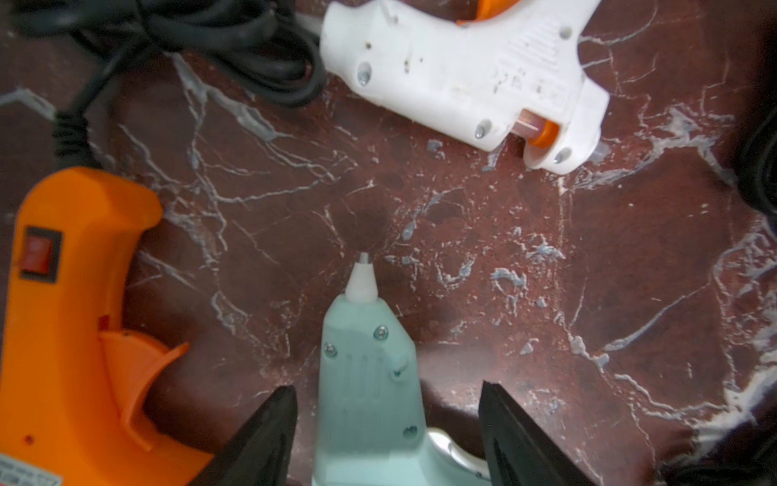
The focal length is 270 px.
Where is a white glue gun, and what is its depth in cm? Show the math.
Position in the image: (487, 78)
Edge pixels: (349, 87), (600, 87)
Apparent size = 600 - 349 = 251 px
Real size ≈ 8.8 cm
Distance from the camera = focal length × real size / apparent size = 270 × 8.8 / 251 = 9.5 cm
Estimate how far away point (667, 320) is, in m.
0.129
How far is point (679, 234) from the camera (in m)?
0.127
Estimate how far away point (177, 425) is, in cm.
10.9
